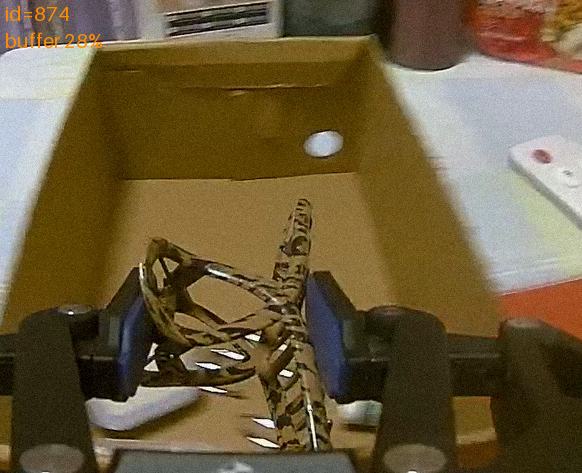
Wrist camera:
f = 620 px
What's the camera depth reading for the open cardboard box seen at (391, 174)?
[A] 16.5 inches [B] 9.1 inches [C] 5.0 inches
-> [A]
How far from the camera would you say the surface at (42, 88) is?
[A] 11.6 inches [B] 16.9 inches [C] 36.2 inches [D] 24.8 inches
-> [D]
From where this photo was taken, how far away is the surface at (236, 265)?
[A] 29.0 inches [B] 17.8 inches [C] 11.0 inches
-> [B]
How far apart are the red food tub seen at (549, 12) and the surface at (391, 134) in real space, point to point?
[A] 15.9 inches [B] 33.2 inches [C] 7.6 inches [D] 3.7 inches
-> [A]
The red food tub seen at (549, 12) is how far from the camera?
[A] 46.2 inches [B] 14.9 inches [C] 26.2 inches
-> [C]
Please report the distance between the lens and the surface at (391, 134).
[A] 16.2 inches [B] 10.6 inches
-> [A]
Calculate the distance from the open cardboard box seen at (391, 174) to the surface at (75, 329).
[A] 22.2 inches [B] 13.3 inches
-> [B]
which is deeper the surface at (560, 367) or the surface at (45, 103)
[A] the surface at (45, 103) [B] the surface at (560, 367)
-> [A]
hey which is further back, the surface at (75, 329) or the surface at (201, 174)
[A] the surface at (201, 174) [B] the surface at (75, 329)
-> [A]
